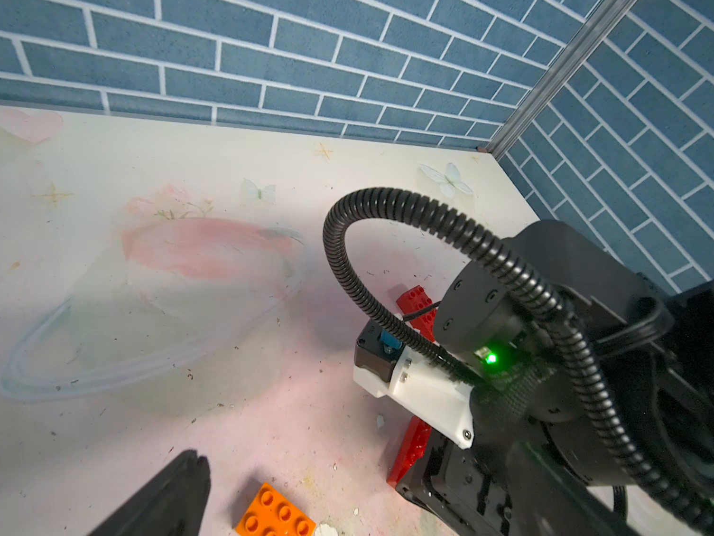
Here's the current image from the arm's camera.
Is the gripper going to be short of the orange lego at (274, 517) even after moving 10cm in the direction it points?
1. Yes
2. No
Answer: 2.
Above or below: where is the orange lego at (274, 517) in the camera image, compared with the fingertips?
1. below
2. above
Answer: 1.
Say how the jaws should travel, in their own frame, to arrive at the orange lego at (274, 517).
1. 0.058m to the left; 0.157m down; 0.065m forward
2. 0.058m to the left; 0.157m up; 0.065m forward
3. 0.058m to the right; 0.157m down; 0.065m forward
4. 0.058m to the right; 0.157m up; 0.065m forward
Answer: 1.
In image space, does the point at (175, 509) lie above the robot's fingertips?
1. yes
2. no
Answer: 2.
